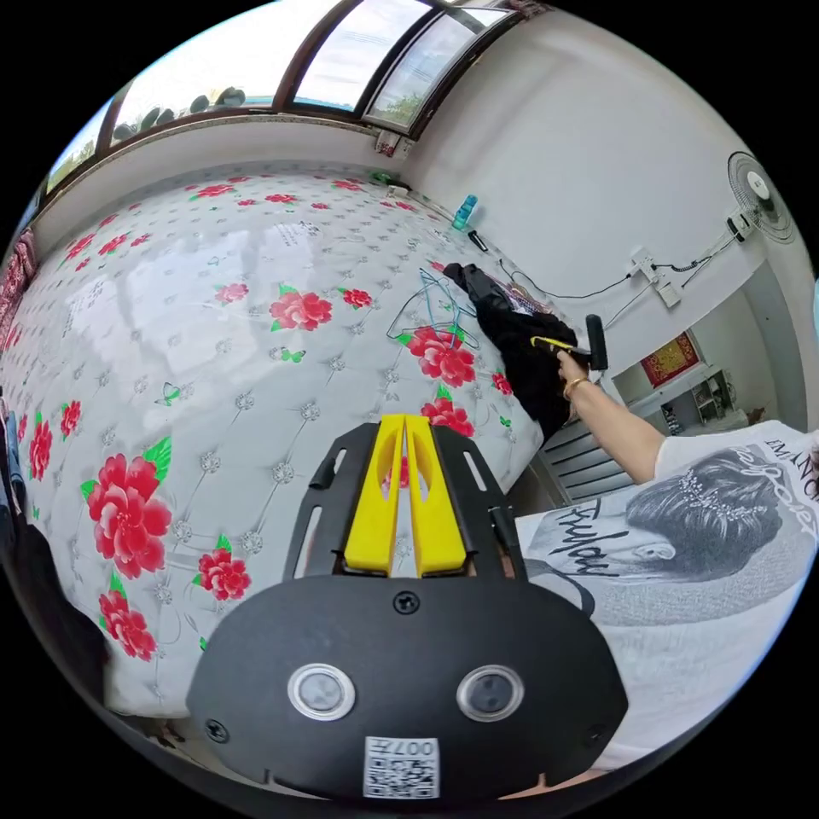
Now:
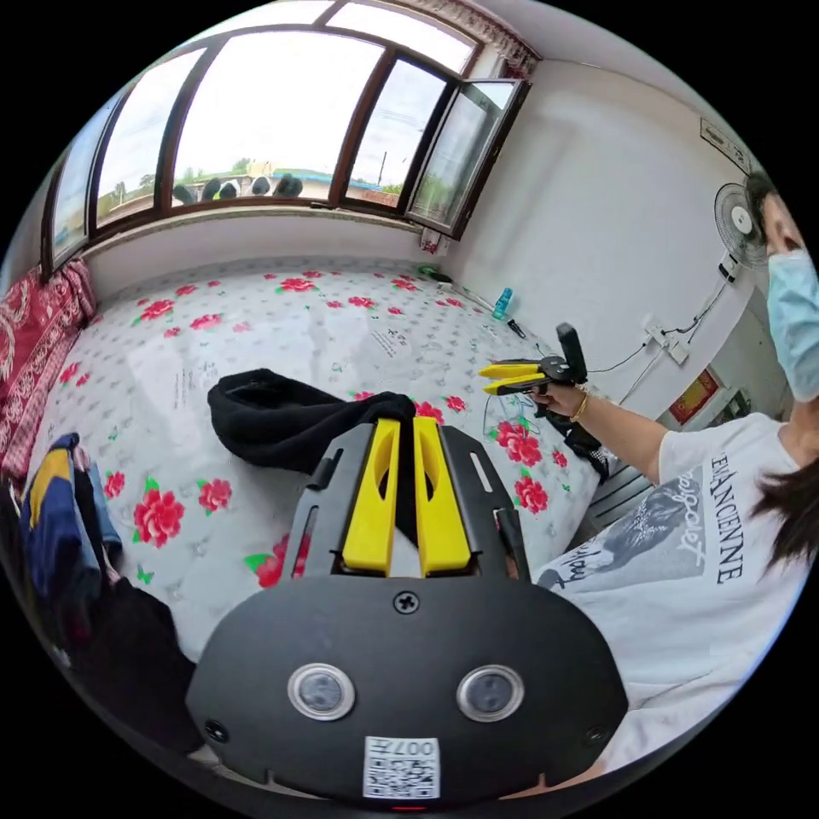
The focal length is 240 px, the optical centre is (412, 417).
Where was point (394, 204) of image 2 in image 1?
[349, 108]
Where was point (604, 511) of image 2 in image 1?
[561, 459]
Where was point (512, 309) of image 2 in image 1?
[475, 219]
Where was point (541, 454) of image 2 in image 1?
[474, 373]
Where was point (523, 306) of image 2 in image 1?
[488, 217]
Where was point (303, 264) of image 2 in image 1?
[234, 172]
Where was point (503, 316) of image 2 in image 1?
[464, 227]
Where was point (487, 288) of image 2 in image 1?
[449, 196]
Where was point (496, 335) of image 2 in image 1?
[449, 242]
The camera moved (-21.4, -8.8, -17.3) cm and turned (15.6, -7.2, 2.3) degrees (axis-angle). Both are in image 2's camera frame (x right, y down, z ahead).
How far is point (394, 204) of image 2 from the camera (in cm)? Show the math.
Same point in image 1: (349, 108)
Lens distortion: too large to triangulate
Depth by eye: about 146.4 cm
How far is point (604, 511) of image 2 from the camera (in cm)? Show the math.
Same point in image 1: (561, 459)
Lens distortion: too large to triangulate
Depth by eye: about 123.2 cm
